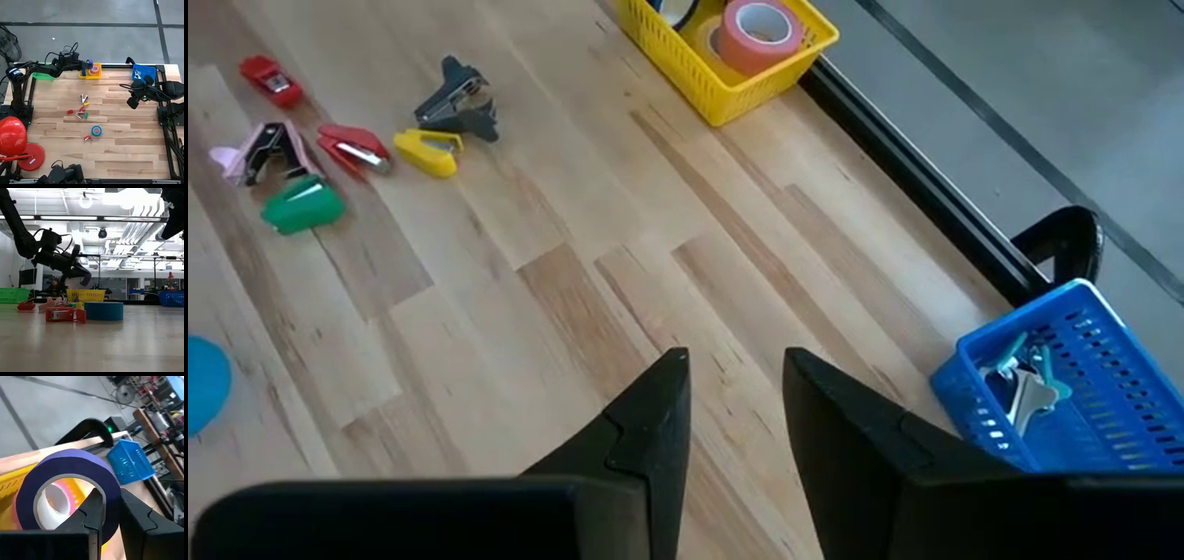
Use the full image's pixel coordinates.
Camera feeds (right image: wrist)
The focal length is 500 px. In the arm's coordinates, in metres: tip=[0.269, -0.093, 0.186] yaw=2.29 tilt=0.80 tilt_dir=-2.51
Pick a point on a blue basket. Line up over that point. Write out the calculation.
Blue basket: pixel (1044, 382)
Spot straight below the gripper: (680, 460)
Offset right in the picture: about 0.231 m
Offset up in the picture: about 0.049 m
Picture right, in the arm's axes = (cos(yaw), sin(yaw)) = (cos(2.29), sin(2.29)) = (-0.659, 0.752)
Picture up, in the arm's axes = (-sin(yaw), cos(yaw)) = (-0.752, -0.659)
Move = offset right * picture right + offset up * picture up = 0.231 * (-0.659, 0.752) + 0.049 * (-0.752, -0.659) = (-0.189, 0.141) m
New position = tip + move = (0.269, -0.093) + (-0.189, 0.141) = (0.080, 0.048) m
Length of the move = sqrt((-0.189)^2 + 0.141^2) = 0.236 m
Lined up before the move (within 0.02 m)? 0.236 >= 0.02, so no
